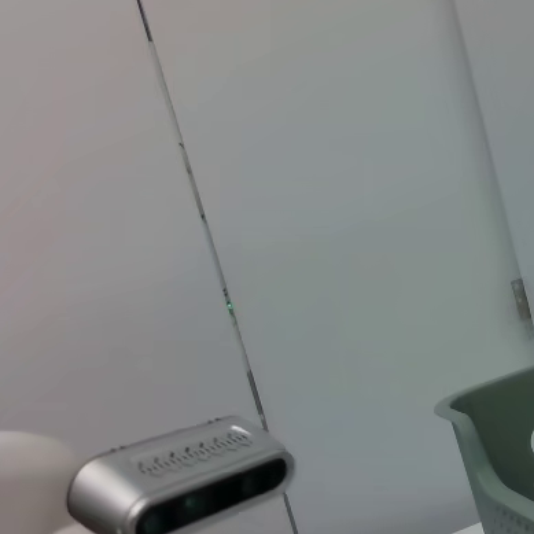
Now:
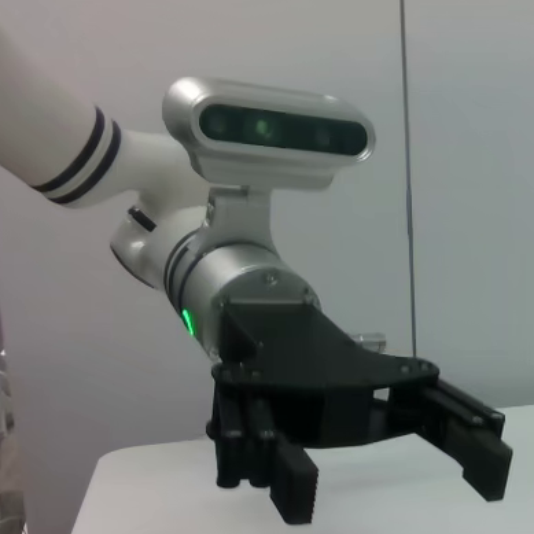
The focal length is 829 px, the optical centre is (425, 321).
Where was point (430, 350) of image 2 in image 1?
[308, 517]
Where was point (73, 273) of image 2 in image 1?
out of view
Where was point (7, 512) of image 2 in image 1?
out of view
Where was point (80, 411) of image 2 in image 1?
out of view
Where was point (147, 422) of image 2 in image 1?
out of view
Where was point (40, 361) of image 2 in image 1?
out of view
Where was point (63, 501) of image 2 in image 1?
out of view
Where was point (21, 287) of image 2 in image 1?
out of view
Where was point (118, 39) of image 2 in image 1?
out of view
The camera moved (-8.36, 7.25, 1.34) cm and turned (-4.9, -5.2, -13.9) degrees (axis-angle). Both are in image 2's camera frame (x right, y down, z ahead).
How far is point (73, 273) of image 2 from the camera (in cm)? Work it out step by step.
In image 1: out of view, so can't triangulate
Depth by eye ~ 81.9 cm
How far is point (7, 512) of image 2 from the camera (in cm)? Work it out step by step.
In image 1: out of view, so can't triangulate
Depth by eye ~ 203.2 cm
